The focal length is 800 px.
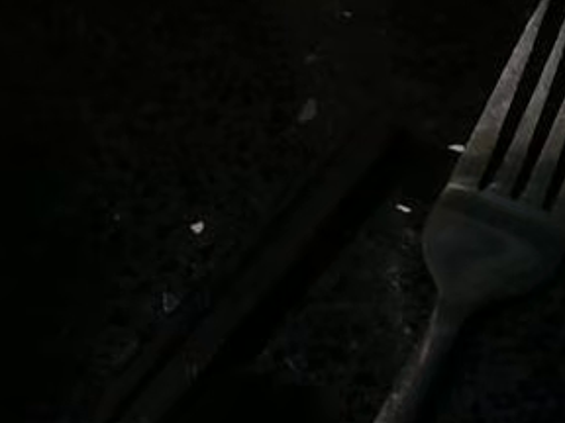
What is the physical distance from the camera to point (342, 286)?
12.2 centimetres

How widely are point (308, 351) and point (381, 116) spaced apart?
0.152ft

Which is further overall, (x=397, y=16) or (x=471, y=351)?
(x=397, y=16)

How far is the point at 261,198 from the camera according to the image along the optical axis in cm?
14.4

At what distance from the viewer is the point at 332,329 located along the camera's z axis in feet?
0.38

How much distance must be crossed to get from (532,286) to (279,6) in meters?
0.09

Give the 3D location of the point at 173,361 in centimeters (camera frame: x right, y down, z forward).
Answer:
(-1.5, 2.2, 11.5)

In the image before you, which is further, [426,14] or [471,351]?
[426,14]

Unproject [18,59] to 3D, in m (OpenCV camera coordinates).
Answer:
(-0.055, -0.031, 0.179)

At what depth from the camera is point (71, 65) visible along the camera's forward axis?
0.576ft

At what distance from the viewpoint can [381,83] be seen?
0.529 ft

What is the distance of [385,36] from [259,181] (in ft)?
0.15

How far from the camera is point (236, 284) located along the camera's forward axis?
122 mm

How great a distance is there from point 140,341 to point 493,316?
56mm

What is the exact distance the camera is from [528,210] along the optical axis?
0.12 m

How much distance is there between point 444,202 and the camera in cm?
12.4

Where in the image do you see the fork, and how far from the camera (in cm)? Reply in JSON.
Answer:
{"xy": [460, 292], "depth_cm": 11.4}
